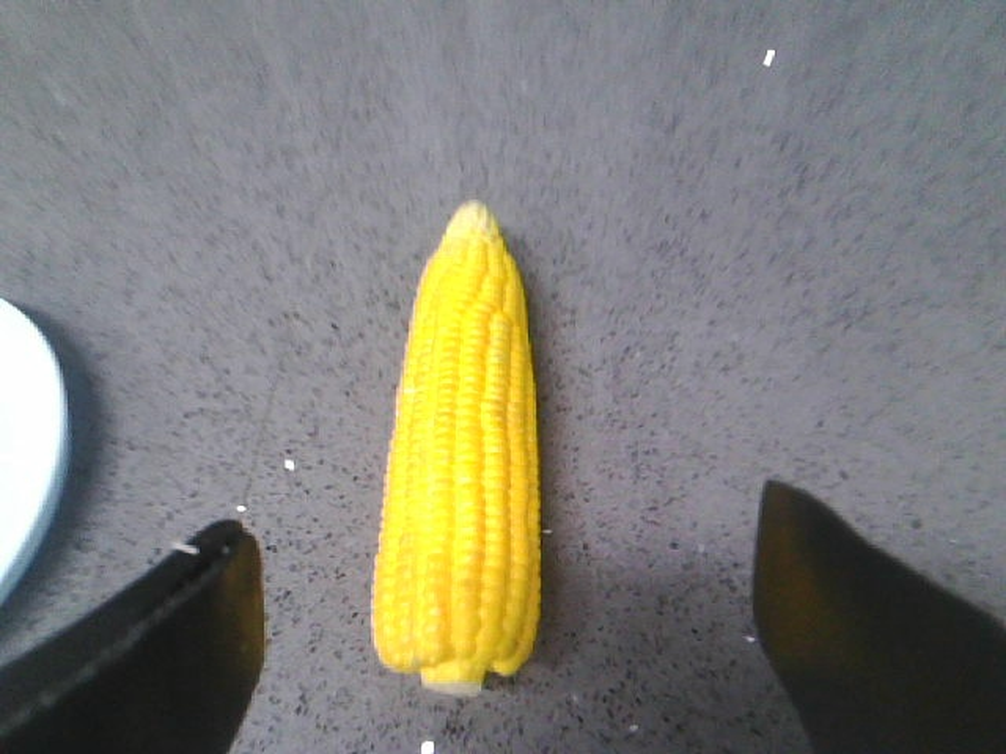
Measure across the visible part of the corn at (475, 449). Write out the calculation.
Real size ≈ 4.8 cm
Opposite edges: (391, 443), (537, 454)
Size in the image = sqrt((537 - 391)^2 + (454 - 443)^2) = 146 px
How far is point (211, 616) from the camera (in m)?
0.099
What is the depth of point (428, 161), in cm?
37.2
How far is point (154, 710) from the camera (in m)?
0.085
